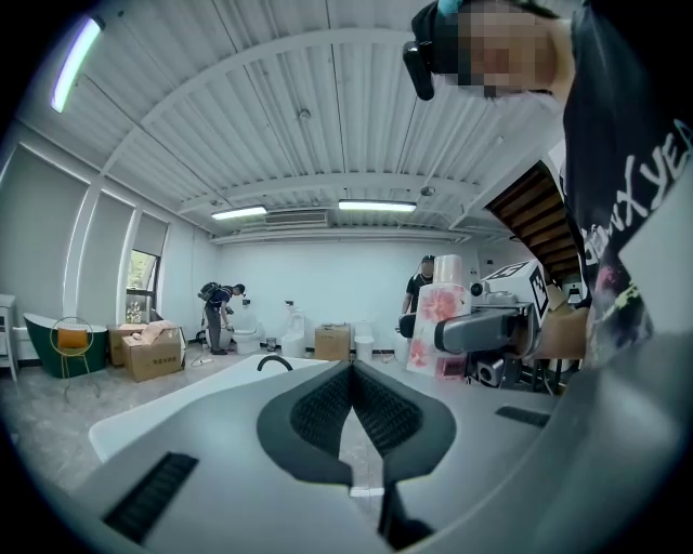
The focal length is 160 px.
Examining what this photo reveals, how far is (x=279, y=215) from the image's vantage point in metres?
3.207

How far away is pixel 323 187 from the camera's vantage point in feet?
7.846

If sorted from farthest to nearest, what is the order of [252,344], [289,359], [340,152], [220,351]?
[252,344], [220,351], [340,152], [289,359]

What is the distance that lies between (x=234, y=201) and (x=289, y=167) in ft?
5.404

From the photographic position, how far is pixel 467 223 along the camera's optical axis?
317.9 centimetres

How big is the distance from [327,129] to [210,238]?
428.8cm

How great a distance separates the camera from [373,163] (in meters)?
2.143

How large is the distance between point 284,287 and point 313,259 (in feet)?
3.387

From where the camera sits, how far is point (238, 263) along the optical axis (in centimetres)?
408.9

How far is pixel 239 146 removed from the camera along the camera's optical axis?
1611 millimetres

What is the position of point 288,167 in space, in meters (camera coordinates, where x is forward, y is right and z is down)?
(2.149, -0.923, -1.700)

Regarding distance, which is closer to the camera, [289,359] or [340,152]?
[289,359]

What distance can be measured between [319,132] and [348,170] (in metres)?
0.773

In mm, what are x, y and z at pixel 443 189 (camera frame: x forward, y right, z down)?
(2273, 1548, -1440)

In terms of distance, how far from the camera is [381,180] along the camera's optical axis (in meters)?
2.308

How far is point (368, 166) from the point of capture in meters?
2.197

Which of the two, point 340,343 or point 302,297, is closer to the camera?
point 340,343
